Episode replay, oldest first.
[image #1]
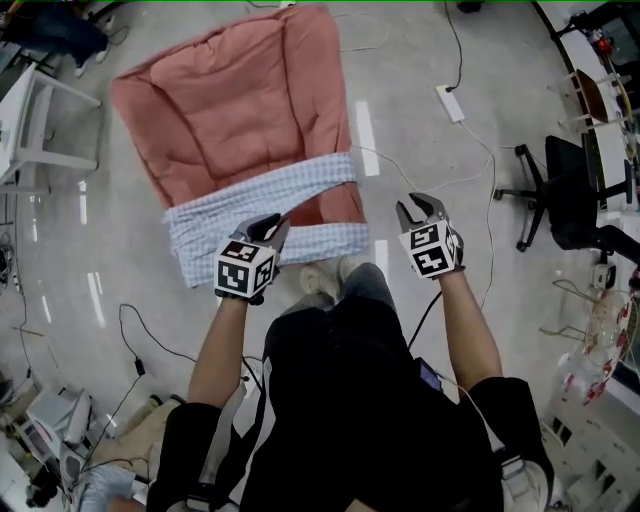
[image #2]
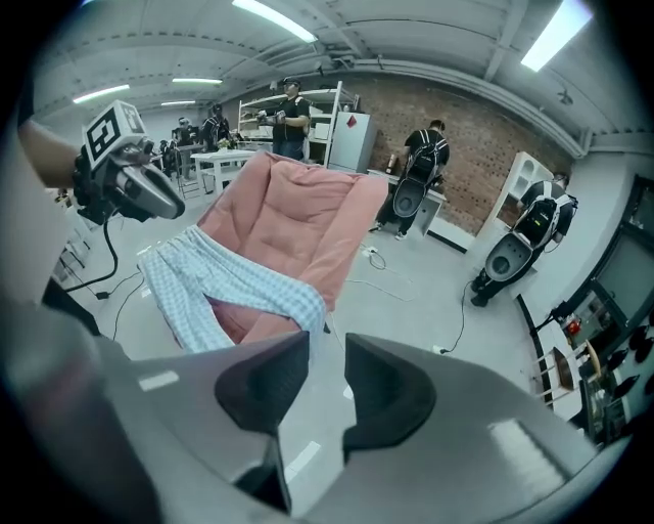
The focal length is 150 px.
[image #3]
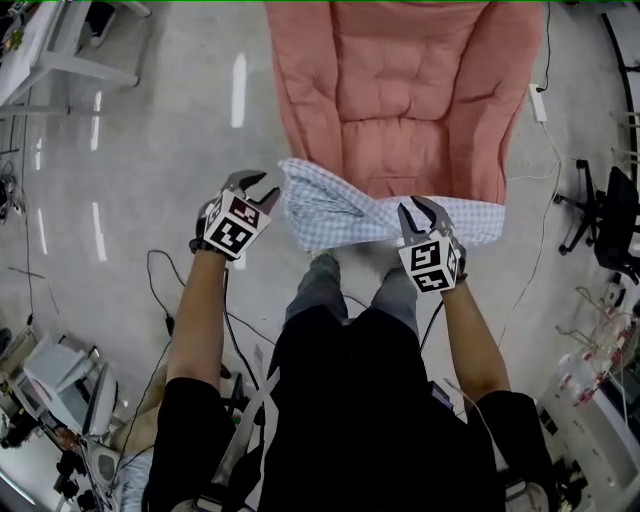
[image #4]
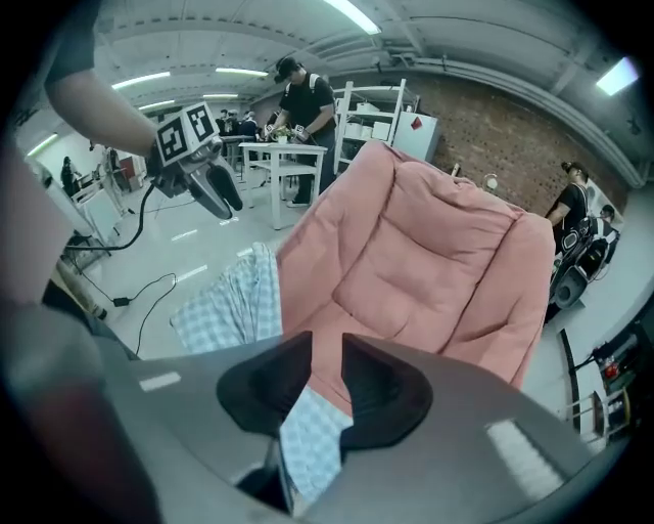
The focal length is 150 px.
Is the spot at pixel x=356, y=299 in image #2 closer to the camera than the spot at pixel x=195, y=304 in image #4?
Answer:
No
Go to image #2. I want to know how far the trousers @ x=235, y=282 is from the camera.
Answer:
39.1 cm
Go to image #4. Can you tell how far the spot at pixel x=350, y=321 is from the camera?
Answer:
43.2 cm
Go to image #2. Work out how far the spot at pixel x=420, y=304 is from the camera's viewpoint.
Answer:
120.8 cm
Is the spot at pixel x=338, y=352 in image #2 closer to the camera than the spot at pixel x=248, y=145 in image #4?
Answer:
Yes
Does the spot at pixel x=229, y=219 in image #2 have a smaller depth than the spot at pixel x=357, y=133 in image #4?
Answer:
Yes
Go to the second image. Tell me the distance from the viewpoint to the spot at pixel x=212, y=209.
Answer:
53.2 cm
